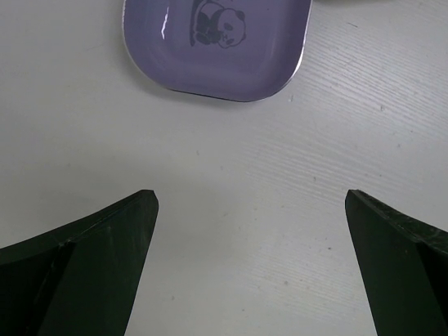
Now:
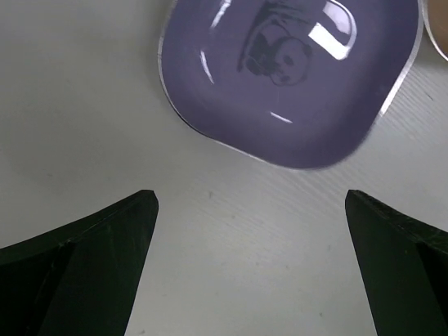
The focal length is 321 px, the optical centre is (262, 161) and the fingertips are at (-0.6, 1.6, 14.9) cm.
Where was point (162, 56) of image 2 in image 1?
[126, 42]
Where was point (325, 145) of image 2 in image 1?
[275, 81]
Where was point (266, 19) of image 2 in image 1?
[202, 0]
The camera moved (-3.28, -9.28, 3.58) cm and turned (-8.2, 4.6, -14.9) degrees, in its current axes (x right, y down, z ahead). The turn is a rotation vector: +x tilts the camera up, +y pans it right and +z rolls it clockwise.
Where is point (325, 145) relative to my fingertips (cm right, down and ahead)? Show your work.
Match in image 1: (275, 81)
Lens distortion: small
Without the rotation = (275, 81) rotated by (8.2, -4.6, 14.9) degrees = (277, 34)
Parallax in y = 34 − 145 = -111 px
Pixels from centre = 34 − 161 = -127 px
Depth = (focal length × move down − pixels from centre × move ahead) / parallax = (321 × (-9.28) − (-127) × 3.58) / (-111) = (-2978.88 − (-454.66)) / (-111) = -2524.22 / (-111) = 22.7 cm
Right of the camera = (x − centre x) × depth / focal length = (325 − 262) × 22.7 / 321 = 4.5 cm
Down from the camera = (y − centre y) × depth / focal length = (145 − 161) × 22.7 / 321 = -1.1 cm
From the fingertips = (right, down, depth) − fingertips = (4.5, -1.1, 22.7) − (-0.6, 1.6, 14.9) = (5.1, -2.7, 7.8) cm
Between the fingers? no
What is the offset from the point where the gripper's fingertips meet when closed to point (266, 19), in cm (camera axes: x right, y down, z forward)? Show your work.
Match in image 1: (202, 0)
Lens distortion: small
Without the rotation = (202, 0) rotated by (8.2, -4.6, 14.9) degrees = (223, -80)
Parallax in y = -80 − 19 = -99 px
Pixels from centre = -80 − 161 = -241 px
Depth = (focal length × move down − pixels from centre × move ahead) / parallax = (321 × (-9.28) − (-241) × 3.58) / (-99) = (-2978.88 − (-862.78)) / (-99) = -2116.1 / (-99) = 21.4 cm
Right of the camera = (x − centre x) × depth / focal length = (266 − 262) × 21.4 / 321 = 0.3 cm
Down from the camera = (y − centre y) × depth / focal length = (19 − 161) × 21.4 / 321 = -9.5 cm
From the fingertips = (right, down, depth) − fingertips = (0.3, -9.5, 21.4) − (-0.6, 1.6, 14.9) = (0.9, -11.1, 6.5) cm
Between the fingers? no
